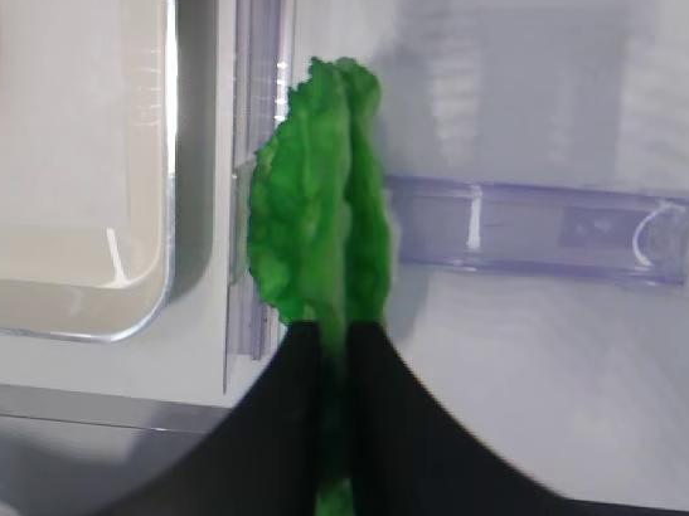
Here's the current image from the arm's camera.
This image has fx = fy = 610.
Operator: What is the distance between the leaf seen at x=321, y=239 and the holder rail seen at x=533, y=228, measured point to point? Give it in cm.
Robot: Around 13.6 cm.
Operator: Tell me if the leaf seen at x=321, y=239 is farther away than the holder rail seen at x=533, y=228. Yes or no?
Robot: No.
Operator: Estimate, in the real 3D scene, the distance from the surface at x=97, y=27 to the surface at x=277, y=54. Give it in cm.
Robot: Around 6.2 cm.
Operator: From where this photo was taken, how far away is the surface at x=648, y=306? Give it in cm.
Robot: Around 23.8 cm.
